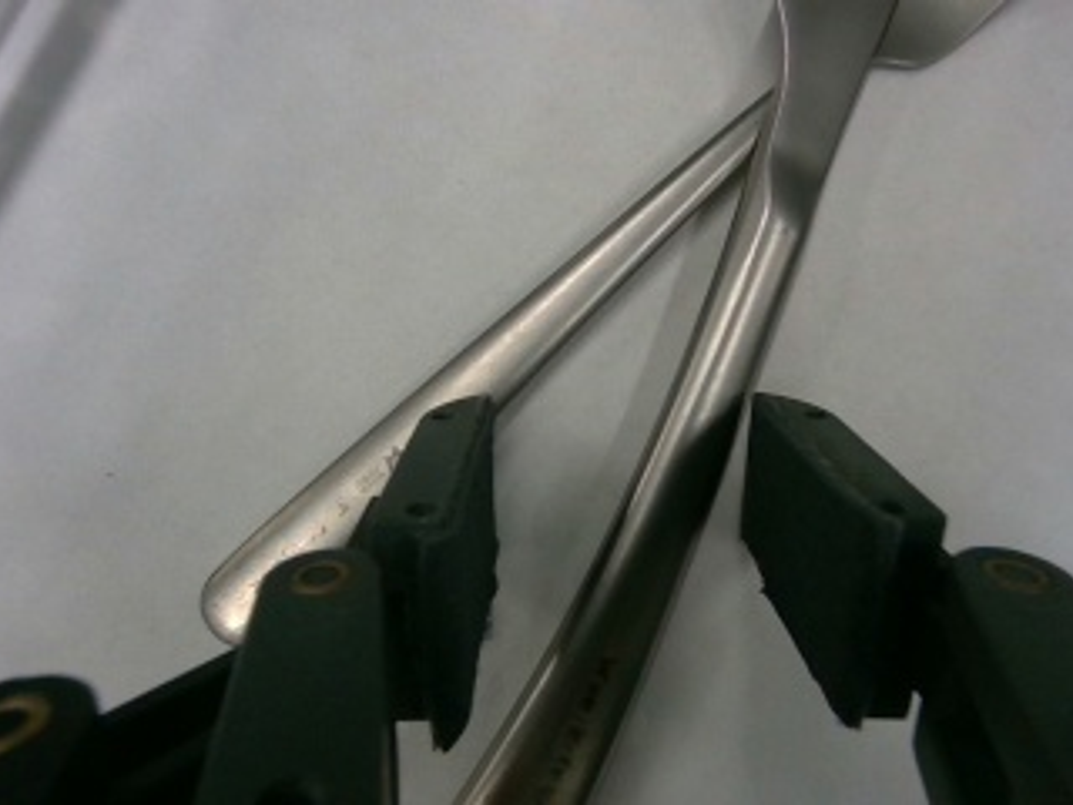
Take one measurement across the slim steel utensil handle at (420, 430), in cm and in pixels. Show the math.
Physical span: about 11.0 cm
Endpoints: (208, 619), (753, 136)
Span in pixels = sqrt((753 - 208)^2 + (619 - 136)^2) = 728 px
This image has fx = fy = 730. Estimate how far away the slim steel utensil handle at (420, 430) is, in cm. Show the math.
Distance from the camera = focal length * physical span / span in pixels = 730 * 11.0 / 728 = 11.0 cm
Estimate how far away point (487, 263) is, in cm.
11.3
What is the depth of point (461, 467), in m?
0.079
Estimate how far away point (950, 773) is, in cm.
6.2
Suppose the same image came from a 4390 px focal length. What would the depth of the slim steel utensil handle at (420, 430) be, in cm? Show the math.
Distance from the camera = focal length * physical span / span in pixels = 4390 * 11.0 / 728 = 66.3 cm
